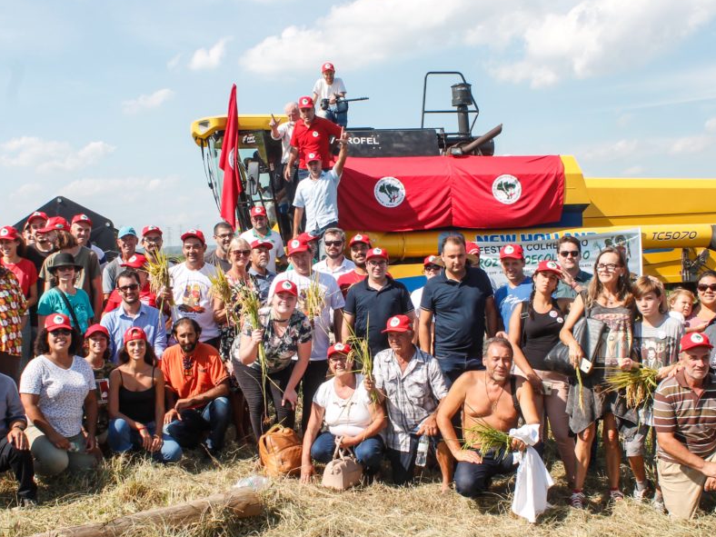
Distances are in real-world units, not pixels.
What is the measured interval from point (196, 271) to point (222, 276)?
1.74ft

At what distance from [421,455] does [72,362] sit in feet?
9.08

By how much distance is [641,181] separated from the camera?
12139mm

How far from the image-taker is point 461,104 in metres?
12.4

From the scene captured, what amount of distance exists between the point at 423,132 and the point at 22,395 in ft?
24.6

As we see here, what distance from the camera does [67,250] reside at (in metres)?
7.16

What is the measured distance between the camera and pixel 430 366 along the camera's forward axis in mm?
5782

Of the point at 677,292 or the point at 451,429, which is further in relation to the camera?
the point at 677,292

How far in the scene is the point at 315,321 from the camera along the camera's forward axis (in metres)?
6.39

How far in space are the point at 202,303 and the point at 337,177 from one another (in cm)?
289

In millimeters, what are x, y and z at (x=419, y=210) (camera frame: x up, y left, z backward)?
(796, -837, -10521)

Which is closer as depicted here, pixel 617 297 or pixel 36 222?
pixel 617 297

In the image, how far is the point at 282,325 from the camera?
610cm

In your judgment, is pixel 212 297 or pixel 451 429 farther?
pixel 212 297

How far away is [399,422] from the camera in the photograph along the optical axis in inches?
232

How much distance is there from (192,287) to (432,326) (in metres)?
2.16

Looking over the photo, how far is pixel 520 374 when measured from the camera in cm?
561

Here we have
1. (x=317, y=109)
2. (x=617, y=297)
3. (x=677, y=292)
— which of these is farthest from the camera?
(x=317, y=109)

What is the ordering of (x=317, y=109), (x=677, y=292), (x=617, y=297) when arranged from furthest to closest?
(x=317, y=109) → (x=677, y=292) → (x=617, y=297)

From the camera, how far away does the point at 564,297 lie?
5977mm

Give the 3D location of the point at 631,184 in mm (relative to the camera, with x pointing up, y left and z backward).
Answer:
(1288, -4200, -11915)

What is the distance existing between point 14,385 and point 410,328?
9.74 feet

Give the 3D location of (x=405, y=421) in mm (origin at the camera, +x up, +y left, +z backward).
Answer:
(-1159, -362, -5866)
